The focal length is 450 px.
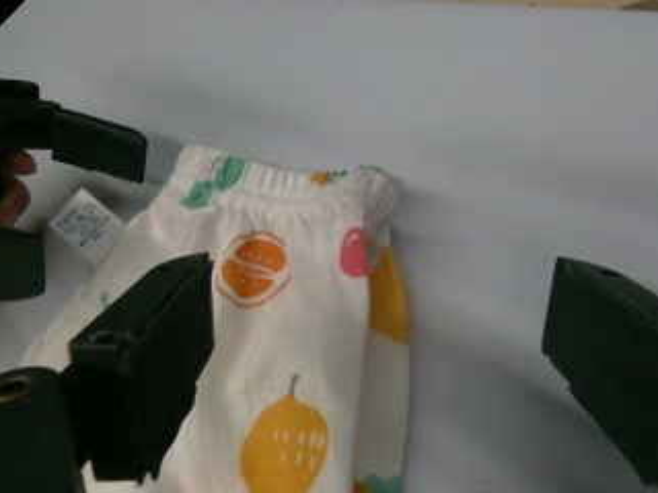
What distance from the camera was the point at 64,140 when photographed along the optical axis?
0.20 meters

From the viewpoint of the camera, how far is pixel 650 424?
6.5 cm

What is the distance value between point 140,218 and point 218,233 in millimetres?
45

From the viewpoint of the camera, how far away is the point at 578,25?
0.568 feet

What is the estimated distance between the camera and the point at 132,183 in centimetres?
22.9

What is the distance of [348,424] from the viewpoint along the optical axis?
11.9cm

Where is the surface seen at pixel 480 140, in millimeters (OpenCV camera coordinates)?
(56, -39, 164)

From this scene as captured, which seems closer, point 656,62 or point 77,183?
point 656,62

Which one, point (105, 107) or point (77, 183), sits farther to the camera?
point (105, 107)

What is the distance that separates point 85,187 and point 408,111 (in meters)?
0.18

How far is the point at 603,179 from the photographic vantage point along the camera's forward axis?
0.14 metres

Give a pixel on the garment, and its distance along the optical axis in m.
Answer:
(299, 309), 0.137 m

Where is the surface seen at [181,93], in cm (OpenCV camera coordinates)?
(-8.6, -8.9, 26.1)

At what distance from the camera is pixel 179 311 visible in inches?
3.11

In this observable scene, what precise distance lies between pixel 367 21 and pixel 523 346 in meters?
0.18

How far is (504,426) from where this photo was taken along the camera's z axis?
0.12 metres

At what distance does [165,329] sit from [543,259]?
0.11 metres

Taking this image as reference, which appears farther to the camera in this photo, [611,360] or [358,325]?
[358,325]
